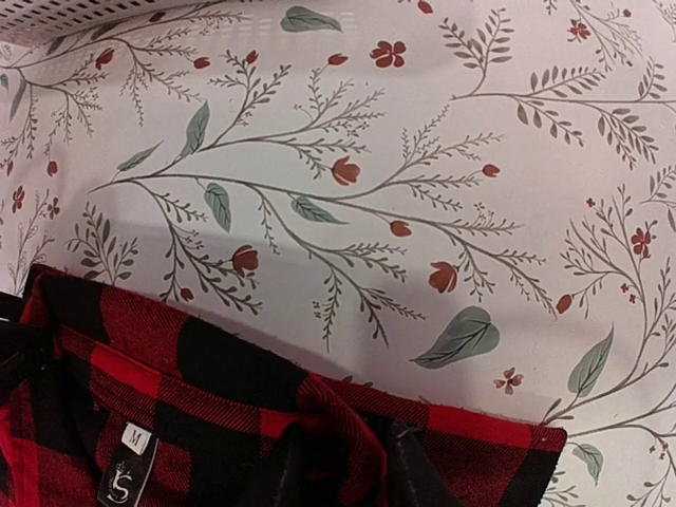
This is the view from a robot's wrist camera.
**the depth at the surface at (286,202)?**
14.1 cm.

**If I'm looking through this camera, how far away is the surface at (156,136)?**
15.3 cm.

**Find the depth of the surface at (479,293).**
12.9 cm.

